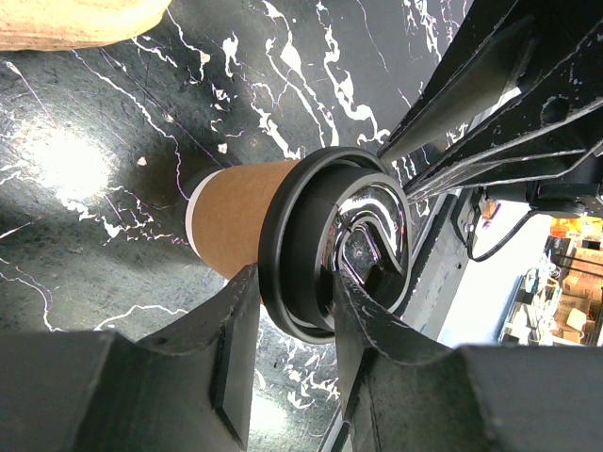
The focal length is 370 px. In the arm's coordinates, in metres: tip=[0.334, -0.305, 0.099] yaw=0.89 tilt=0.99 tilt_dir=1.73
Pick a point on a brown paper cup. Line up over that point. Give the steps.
Brown paper cup: pixel (227, 207)
Going straight down, the gripper lands at: (298, 277)
Gap right in the picture ≈ -0.005 m
Gap up in the picture ≈ 0.025 m
Picture right, in the arm's axes = (cos(yaw), sin(yaw)) = (cos(0.89), sin(0.89)) = (0.629, 0.777)
Picture up, in the arm's axes = (-sin(yaw), cos(yaw)) = (-0.777, 0.629)
Move = gap right * picture right + gap up * picture up = -0.005 * (0.629, 0.777) + 0.025 * (-0.777, 0.629) = (-0.023, 0.012) m
Target = tip + move = (0.334, -0.305) + (-0.023, 0.012) = (0.311, -0.293) m
Length of the move = sqrt((-0.023)^2 + 0.012^2) = 0.026 m
Lined up to begin with (within 0.02 m)? 0.026 >= 0.02, so no
